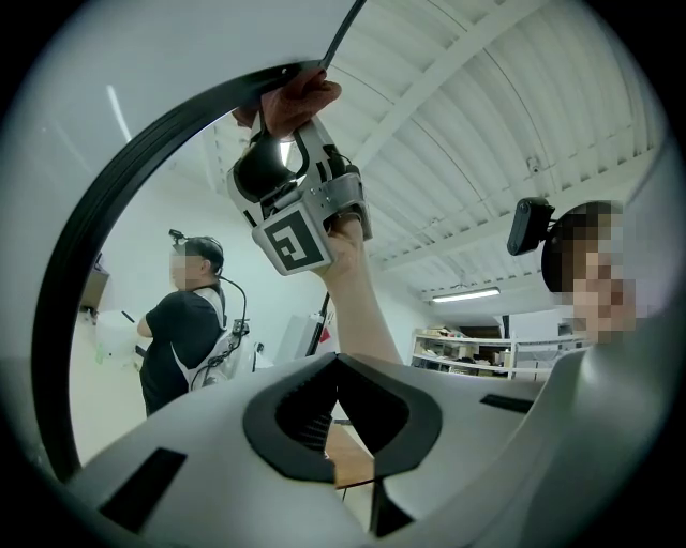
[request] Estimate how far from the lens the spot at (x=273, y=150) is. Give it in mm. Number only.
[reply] 145
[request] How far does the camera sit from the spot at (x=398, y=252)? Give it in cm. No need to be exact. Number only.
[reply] 252
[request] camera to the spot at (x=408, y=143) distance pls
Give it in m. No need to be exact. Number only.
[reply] 1.05
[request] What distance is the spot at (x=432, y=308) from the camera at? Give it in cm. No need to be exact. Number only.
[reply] 364
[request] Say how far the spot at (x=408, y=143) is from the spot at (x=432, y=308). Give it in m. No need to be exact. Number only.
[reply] 3.69
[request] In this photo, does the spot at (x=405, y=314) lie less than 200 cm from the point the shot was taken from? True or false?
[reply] false
